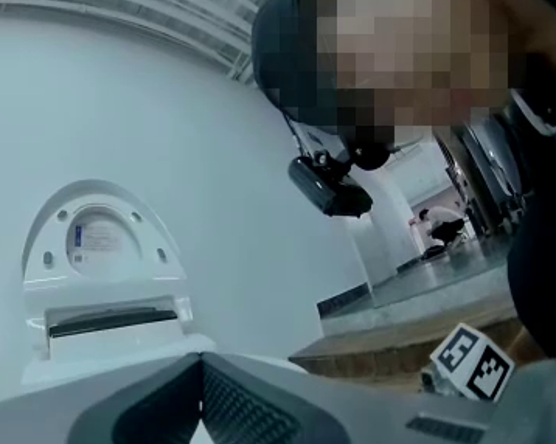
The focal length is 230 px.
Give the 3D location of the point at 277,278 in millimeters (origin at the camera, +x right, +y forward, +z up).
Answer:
(3, 1172, -281)

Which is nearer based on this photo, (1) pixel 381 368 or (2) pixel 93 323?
(2) pixel 93 323

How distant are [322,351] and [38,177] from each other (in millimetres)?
1296

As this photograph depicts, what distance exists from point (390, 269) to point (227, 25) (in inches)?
112.46

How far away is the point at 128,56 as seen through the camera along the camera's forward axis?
1.14m

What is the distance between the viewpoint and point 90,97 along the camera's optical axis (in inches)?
31.34

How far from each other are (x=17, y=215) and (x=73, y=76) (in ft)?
2.79

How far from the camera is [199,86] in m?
1.54

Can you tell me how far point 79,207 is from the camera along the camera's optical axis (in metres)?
0.50

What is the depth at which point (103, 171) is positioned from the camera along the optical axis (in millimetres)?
699

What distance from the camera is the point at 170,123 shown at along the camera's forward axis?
43.74 inches

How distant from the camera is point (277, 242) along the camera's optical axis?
130.9 centimetres

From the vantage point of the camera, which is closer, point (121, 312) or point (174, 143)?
point (121, 312)

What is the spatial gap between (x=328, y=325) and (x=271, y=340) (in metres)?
0.43

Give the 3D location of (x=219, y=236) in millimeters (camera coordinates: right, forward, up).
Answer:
(-251, 1005, -64)

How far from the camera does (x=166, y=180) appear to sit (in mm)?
919

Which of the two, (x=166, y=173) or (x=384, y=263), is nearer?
(x=166, y=173)

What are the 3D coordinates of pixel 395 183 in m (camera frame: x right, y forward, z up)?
(2.780, 5.654, 0.888)

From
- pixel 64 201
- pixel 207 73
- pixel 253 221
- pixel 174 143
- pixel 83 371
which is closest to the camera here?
pixel 83 371

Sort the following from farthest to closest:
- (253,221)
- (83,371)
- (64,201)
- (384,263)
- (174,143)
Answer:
(384,263)
(253,221)
(174,143)
(64,201)
(83,371)

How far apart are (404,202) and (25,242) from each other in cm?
632.8

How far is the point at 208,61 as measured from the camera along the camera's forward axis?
184.0 cm

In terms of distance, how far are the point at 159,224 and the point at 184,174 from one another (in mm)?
444
